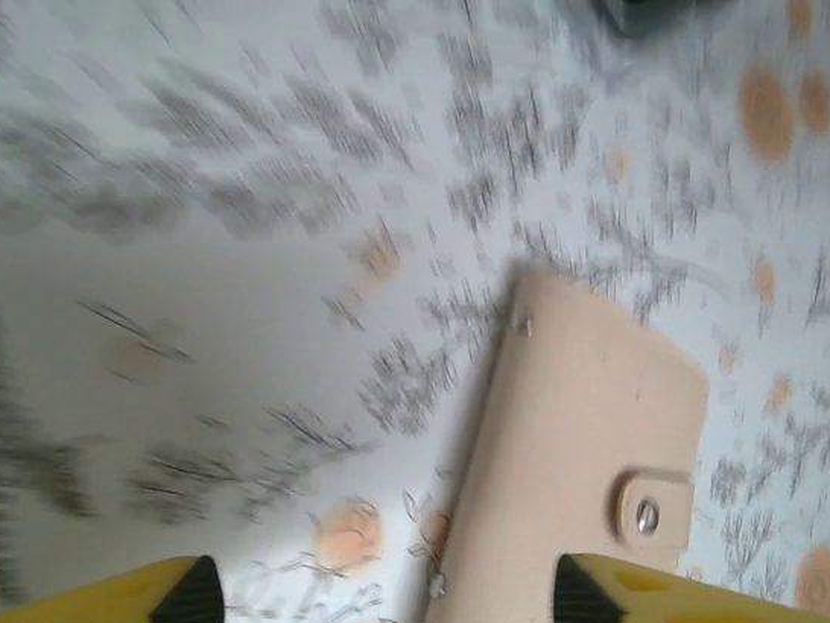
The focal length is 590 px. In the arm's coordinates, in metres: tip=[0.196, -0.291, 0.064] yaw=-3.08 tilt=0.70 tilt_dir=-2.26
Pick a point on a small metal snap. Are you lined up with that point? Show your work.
Small metal snap: pixel (648, 512)
Going straight down, the gripper lands at: (277, 523)
Gap right in the image ≈ 0.103 m
Gap up in the image ≈ -0.006 m
Image right, in the arm's axes = (cos(yaw), sin(yaw)) = (cos(-3.08), sin(-3.08)) = (-0.998, -0.062)
Image up, in the arm's axes = (-sin(yaw), cos(yaw)) = (0.062, -0.998)
Move = gap right × image right + gap up × image up = 0.103 × (-0.998, -0.062) + (-0.006) × (0.062, -0.998) = (-0.103, 0.000) m
New position = tip + move = (0.196, -0.291) + (-0.103, 0.000) = (0.093, -0.291) m
Length of the move = √((-0.103)² + 0.000²) = 0.103 m
Lined up (within 0.02 m)? 0.103 ≥ 0.02, so no
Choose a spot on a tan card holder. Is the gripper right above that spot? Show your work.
Tan card holder: pixel (584, 456)
Going straight down, the gripper lands at: (277, 523)
Gap right in the image ≈ 0.083 m
Gap up in the image ≈ 0.011 m
Image right, in the arm's axes = (cos(yaw), sin(yaw)) = (cos(-3.08), sin(-3.08)) = (-0.998, -0.062)
Image up, in the arm's axes = (-sin(yaw), cos(yaw)) = (0.062, -0.998)
Move = gap right × image right + gap up × image up = 0.083 × (-0.998, -0.062) + 0.011 × (0.062, -0.998) = (-0.082, -0.016) m
New position = tip + move = (0.196, -0.291) + (-0.082, -0.016) = (0.114, -0.307) m
Length of the move = √((-0.082)² + (-0.016)²) = 0.084 m
Lined up (within 0.02 m)? 0.084 ≥ 0.02, so no
